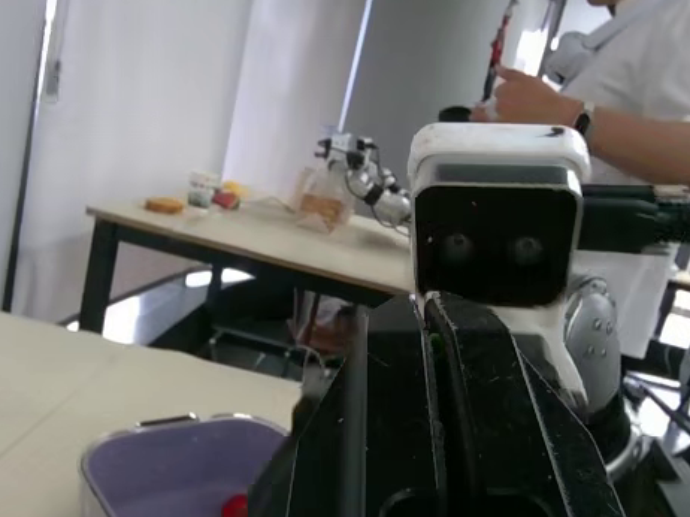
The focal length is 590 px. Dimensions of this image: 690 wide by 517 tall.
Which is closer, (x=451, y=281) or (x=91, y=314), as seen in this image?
(x=451, y=281)

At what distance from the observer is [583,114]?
2.742 ft

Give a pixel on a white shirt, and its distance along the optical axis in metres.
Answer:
[666,60], 0.872 metres

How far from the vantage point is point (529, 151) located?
14.8cm

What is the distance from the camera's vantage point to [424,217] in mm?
151

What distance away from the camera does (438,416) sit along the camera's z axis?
0.211 ft

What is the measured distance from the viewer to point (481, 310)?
0.265 feet

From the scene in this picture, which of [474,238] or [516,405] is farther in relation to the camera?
[474,238]

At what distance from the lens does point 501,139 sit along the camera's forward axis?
152 millimetres

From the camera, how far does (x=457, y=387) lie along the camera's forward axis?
0.067 m

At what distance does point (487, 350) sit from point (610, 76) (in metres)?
0.989

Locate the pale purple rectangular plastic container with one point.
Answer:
(172, 508)

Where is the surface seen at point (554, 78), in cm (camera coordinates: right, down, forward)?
(37.2, -31.9, 102.5)

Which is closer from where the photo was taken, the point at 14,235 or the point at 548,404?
the point at 548,404

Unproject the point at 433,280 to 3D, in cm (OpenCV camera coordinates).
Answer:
(2.4, 0.6, 16.0)

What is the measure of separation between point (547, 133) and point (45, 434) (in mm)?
488

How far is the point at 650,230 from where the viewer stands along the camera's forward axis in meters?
0.151

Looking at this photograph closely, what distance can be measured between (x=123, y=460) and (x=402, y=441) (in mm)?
378

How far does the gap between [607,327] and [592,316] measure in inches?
0.46
